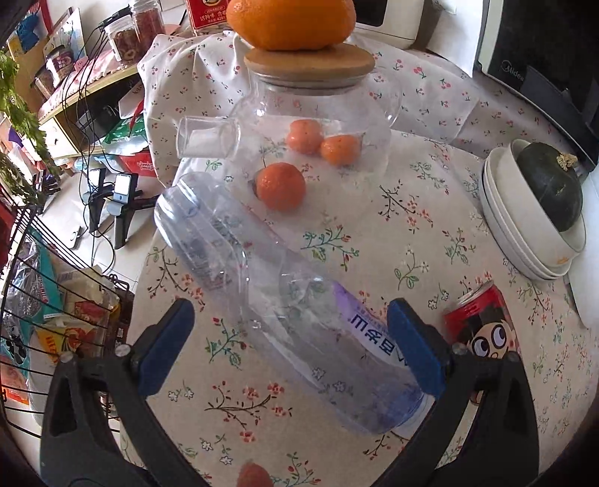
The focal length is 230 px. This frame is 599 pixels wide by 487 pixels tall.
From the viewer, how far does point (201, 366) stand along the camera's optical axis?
5.45 inches

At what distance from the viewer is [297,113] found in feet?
0.442

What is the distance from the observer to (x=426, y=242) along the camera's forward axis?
0.585 ft

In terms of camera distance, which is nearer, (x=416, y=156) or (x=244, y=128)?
(x=244, y=128)

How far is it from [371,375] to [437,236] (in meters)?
0.134

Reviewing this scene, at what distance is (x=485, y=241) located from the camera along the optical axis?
0.169m

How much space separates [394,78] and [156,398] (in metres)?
0.414

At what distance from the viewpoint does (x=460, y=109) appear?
0.210 metres

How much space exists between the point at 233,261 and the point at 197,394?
105 millimetres

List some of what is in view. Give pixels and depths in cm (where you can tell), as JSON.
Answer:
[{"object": "floral tablecloth", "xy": [393, 232], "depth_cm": 18.5}, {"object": "red drink can", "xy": [483, 321]}, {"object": "wire basket", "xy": [45, 318]}, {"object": "clear plastic bottle", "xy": [261, 277]}, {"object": "glass jug", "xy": [310, 112]}]

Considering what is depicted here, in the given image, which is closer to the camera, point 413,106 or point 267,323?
point 267,323

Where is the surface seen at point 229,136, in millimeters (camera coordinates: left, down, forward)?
(38, -62, 133)

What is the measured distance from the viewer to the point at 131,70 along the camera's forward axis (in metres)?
0.275

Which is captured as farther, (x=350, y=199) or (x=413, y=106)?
(x=413, y=106)

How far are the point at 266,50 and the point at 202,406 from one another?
244 mm

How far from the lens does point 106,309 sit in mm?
227

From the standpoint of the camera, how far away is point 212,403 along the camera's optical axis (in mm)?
125

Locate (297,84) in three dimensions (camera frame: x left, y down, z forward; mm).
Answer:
(-4, -83, 107)
